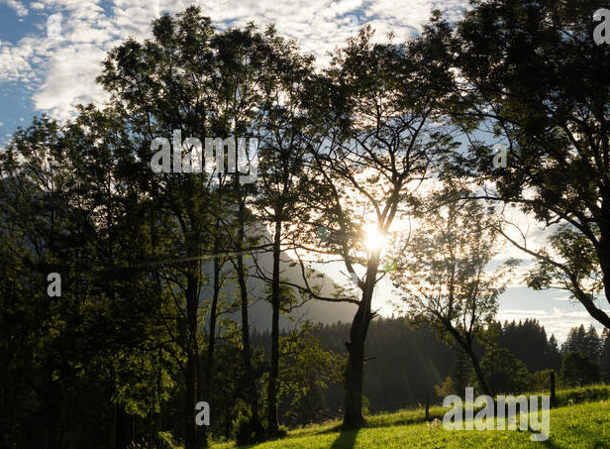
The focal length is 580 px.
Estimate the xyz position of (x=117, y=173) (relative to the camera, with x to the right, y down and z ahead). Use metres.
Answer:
(-11.47, -3.08, 33.88)

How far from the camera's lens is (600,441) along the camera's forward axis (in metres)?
17.1

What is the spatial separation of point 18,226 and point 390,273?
29.5 metres

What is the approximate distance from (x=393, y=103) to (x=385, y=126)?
1482 mm

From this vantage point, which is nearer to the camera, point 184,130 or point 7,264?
point 184,130

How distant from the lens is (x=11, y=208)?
147 ft

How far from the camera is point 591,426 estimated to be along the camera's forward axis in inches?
808

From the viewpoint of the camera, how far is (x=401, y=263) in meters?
47.7

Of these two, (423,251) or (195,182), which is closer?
(195,182)

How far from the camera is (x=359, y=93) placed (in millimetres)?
35006

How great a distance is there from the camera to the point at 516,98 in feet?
96.7

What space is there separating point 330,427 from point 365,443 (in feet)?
49.2

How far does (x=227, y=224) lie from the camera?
34563 millimetres

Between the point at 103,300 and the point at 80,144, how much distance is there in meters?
12.0

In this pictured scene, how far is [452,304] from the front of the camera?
55.5 meters

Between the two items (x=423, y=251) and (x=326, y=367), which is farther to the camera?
(x=423, y=251)

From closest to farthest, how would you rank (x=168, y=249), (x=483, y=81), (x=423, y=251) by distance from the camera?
(x=483, y=81), (x=168, y=249), (x=423, y=251)

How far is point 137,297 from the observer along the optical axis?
34.0m

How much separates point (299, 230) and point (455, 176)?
8.88 meters

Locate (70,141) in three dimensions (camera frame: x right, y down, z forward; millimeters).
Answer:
(-17414, -6187, 40670)

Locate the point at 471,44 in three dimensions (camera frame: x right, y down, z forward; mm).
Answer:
(7980, -8981, 30376)

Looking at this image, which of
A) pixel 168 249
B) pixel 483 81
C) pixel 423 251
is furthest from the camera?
pixel 423 251

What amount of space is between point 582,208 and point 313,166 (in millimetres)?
14286
